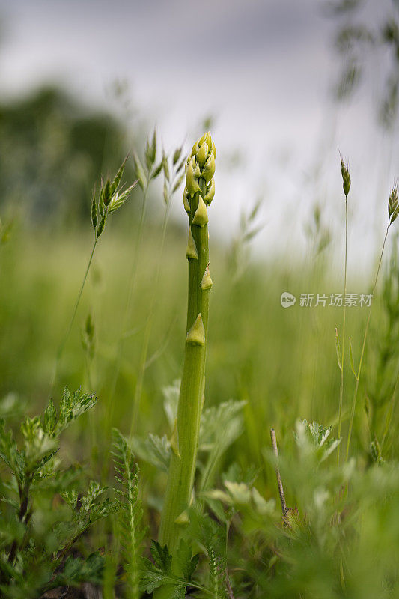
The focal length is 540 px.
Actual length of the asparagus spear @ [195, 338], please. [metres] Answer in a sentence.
Based on the photo, the length of the asparagus spear @ [195, 338] is estimated at 0.197 m.
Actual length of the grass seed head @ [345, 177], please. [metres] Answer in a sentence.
Based on the photo, the length of the grass seed head @ [345, 177] is estimated at 0.019 m.
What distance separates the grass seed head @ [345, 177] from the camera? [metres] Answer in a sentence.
In this image, the depth of the grass seed head @ [345, 177] is roughly 0.252 m.
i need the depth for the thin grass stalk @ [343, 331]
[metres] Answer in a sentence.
The thin grass stalk @ [343, 331] is at a depth of 0.262 m.
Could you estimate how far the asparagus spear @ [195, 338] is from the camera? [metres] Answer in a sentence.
In camera coordinates, the asparagus spear @ [195, 338] has a depth of 0.250 m.
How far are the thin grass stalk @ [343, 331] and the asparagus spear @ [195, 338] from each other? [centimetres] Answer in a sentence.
The estimated distance from the asparagus spear @ [195, 338] to the thin grass stalk @ [343, 331] is 7.3 cm.
